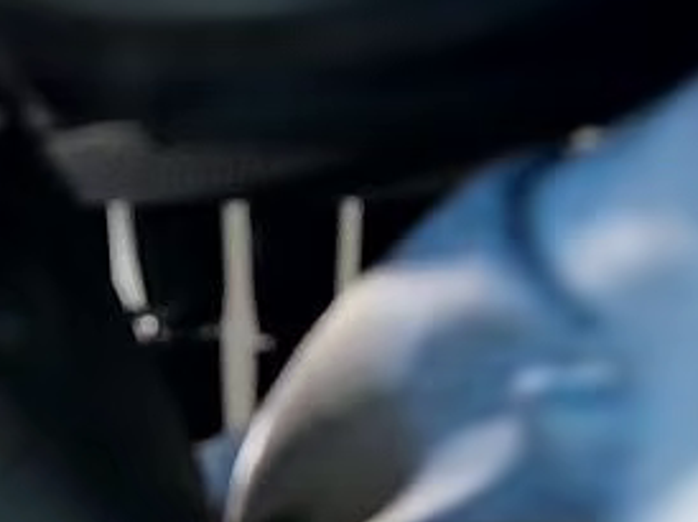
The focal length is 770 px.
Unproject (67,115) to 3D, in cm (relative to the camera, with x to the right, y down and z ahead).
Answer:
(-2.2, -1.1, 6.1)

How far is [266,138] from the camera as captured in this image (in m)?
0.07

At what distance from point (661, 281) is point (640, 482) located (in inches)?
0.72

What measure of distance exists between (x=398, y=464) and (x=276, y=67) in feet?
0.13

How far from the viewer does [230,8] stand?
5.9 cm

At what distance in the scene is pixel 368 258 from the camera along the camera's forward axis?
102mm

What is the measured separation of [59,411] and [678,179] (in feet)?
0.18

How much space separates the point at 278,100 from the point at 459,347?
0.03m

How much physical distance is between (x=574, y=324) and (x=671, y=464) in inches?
0.61

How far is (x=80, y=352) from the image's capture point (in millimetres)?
60

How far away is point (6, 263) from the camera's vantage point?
5.5 cm

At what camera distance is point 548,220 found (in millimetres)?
76

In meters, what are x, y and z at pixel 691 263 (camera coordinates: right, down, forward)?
(0.030, 0.001, 0.072)

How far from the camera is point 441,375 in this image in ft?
0.25

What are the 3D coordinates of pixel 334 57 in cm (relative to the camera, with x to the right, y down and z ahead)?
(-0.1, -1.5, 6.3)

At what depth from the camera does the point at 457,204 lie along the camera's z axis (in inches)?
3.11

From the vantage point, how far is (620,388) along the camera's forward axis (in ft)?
0.24

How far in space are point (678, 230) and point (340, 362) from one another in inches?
1.30
